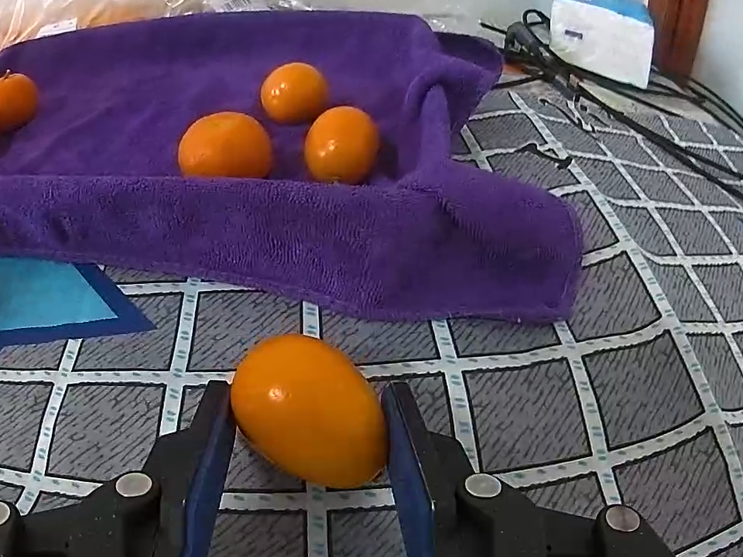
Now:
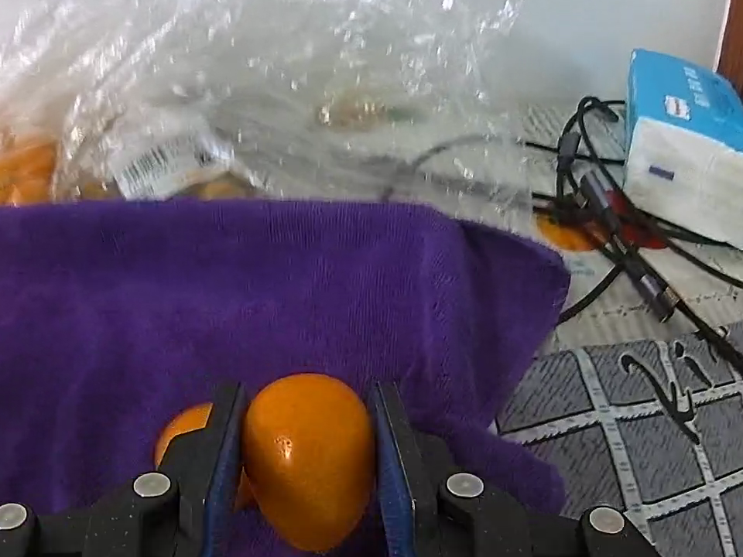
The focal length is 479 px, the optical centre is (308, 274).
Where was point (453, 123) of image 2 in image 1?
[433, 5]
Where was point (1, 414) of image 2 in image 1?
[127, 113]
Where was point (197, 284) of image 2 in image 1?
[272, 57]
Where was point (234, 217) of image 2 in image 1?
[300, 18]
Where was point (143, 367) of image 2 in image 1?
[238, 85]
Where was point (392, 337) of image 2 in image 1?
[394, 70]
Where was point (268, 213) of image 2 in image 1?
[321, 16]
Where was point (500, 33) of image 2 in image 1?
out of view
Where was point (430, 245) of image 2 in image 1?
[415, 26]
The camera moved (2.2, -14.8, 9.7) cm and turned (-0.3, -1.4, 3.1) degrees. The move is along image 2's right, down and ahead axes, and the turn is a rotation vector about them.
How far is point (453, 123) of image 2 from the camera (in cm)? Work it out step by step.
In image 1: (433, 5)
Lens distortion: too large to triangulate
Depth by eye ≈ 24.2 cm
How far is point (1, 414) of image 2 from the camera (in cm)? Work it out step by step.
In image 1: (127, 113)
Lens distortion: too large to triangulate
Depth by eye ≈ 16.1 cm
